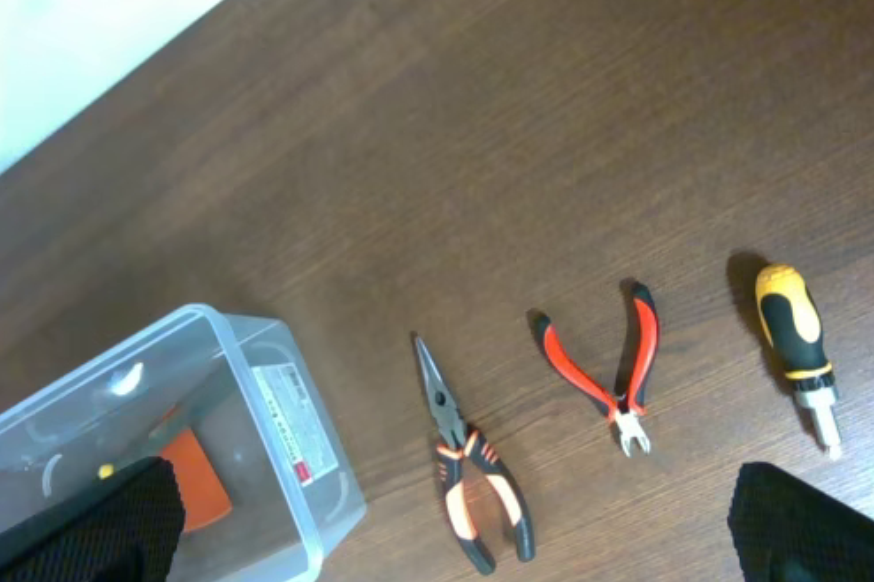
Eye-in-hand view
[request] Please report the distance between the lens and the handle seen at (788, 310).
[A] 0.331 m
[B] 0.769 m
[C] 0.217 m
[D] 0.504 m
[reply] A
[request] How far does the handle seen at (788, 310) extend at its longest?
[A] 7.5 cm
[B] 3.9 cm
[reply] A
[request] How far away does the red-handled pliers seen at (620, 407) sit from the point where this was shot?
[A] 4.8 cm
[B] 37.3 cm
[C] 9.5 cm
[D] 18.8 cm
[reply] B
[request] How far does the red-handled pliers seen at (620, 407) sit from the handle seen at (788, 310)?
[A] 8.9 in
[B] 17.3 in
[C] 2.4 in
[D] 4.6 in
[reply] D
